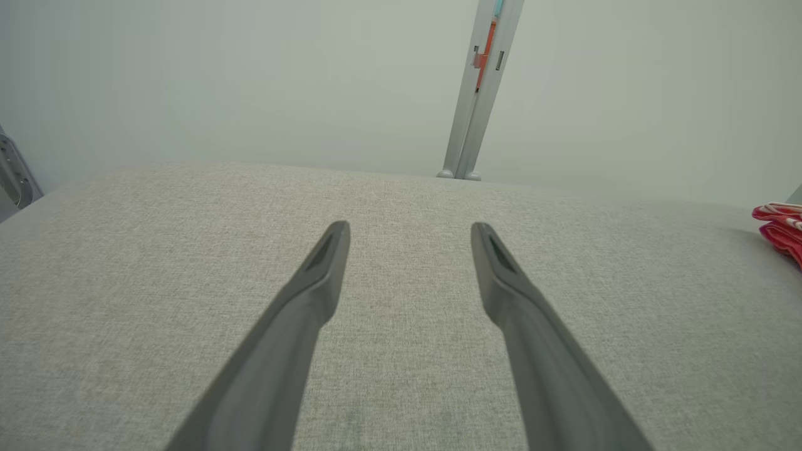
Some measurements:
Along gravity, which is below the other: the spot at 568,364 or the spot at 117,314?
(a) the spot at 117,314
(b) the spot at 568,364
a

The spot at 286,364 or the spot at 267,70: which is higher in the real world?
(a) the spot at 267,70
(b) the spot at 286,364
b

